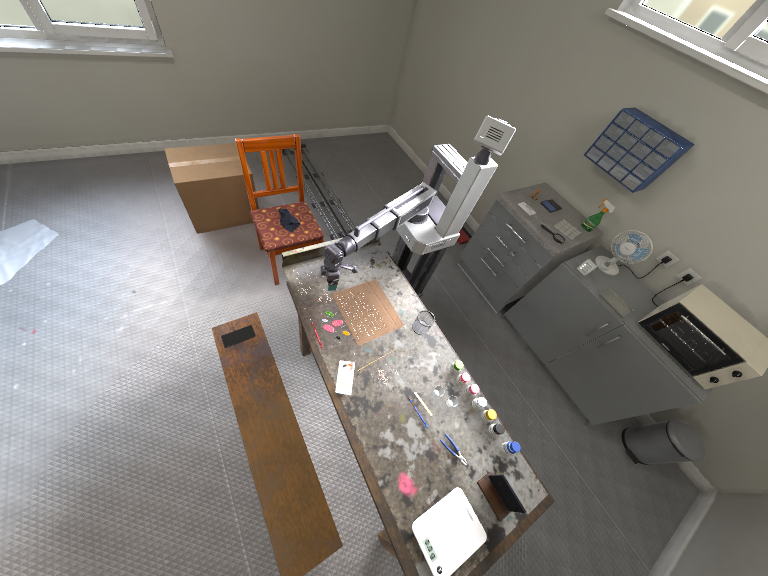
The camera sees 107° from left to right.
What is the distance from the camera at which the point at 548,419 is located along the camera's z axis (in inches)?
84.02

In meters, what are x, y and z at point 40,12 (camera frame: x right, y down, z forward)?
(-2.326, -1.866, 1.942)

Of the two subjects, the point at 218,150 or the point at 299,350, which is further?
the point at 218,150

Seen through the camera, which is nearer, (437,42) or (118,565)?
(118,565)

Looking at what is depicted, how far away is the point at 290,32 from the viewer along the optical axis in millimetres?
2621

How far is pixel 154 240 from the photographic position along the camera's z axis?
2.278 meters

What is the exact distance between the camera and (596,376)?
6.421 ft

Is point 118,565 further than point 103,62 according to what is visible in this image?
No

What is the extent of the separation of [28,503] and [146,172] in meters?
2.512

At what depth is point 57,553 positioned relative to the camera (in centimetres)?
129.3

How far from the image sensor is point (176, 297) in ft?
6.756

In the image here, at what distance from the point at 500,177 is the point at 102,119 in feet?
11.655

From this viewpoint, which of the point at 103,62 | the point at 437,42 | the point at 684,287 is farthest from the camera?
the point at 437,42

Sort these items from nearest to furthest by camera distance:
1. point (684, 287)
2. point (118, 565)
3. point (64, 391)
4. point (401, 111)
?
point (118, 565), point (64, 391), point (684, 287), point (401, 111)

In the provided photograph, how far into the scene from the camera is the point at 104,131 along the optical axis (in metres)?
2.536

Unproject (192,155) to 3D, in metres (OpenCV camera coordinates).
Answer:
(-1.459, -1.009, 2.184)

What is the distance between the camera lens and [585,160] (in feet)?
6.802

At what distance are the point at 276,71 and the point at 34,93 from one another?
6.010ft

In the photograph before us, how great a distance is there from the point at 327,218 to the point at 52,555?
2.557 m

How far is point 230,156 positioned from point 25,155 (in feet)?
5.886

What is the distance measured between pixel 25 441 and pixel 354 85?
388.9 cm

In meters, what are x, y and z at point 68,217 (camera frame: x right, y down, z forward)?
(-2.456, -0.549, 2.232)

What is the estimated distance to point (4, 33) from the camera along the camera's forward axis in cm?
195.1
